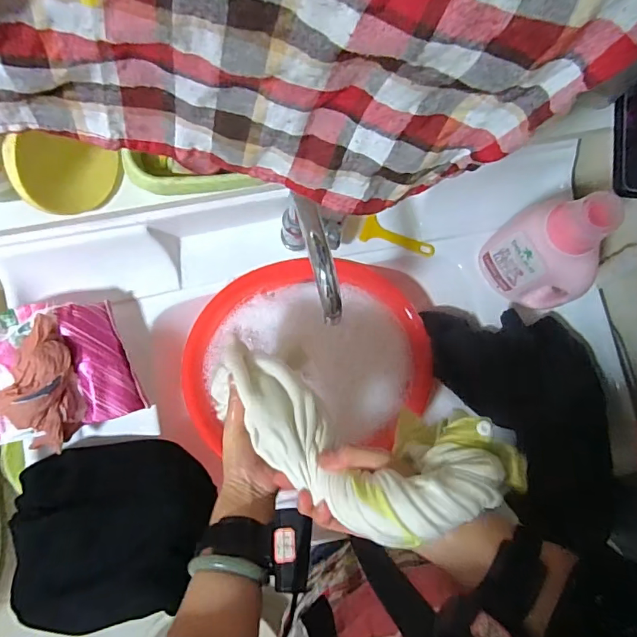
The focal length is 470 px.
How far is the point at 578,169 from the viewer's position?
68.7 cm

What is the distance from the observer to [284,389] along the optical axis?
18.62 inches

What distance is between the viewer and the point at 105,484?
1.956 ft

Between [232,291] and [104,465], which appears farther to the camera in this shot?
[232,291]

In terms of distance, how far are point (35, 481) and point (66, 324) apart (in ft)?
0.68

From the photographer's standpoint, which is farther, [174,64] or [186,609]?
[186,609]

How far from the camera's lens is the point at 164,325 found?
686 millimetres

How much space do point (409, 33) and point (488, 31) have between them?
1.05 inches

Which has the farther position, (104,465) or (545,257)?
(104,465)

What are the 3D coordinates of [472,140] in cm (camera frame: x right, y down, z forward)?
(7.7, -9.0, 23.7)

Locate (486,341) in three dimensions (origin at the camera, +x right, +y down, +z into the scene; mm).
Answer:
(235, 33, 660)

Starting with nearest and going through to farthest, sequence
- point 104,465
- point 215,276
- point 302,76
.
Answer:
1. point 302,76
2. point 104,465
3. point 215,276

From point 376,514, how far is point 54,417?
43.0 centimetres

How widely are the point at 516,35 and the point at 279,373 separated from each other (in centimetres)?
37.7

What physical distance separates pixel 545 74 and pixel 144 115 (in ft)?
0.64

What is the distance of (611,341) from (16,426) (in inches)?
31.18

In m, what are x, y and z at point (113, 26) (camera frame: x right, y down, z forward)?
(-0.081, -0.116, 0.187)

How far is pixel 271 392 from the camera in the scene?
469 mm

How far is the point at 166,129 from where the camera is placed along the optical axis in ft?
0.85

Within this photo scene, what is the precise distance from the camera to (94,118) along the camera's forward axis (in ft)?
0.82

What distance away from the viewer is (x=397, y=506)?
35.5 centimetres

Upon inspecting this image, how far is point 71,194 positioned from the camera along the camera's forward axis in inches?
14.33

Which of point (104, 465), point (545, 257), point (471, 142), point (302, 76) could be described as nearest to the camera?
point (302, 76)
